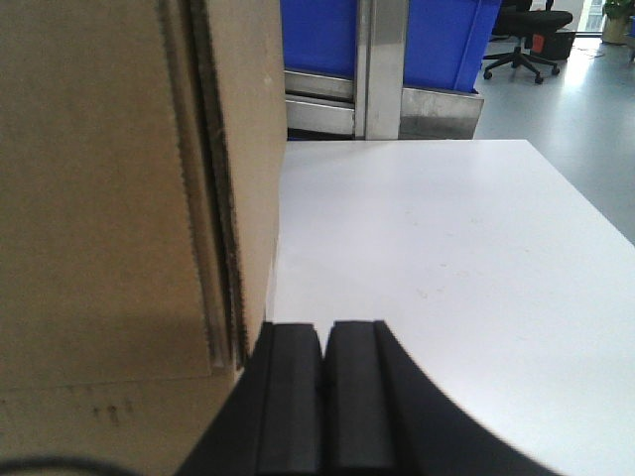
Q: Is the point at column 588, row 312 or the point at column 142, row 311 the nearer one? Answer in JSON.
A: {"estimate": "point at column 142, row 311"}
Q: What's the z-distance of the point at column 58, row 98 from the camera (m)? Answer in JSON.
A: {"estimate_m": 0.118}
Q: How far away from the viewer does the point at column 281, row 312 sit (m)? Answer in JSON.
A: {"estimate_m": 0.393}
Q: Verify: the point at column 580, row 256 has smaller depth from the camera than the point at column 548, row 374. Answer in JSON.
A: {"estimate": false}
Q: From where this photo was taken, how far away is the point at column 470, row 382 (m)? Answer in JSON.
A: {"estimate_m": 0.328}
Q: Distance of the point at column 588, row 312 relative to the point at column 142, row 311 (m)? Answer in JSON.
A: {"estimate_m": 0.353}
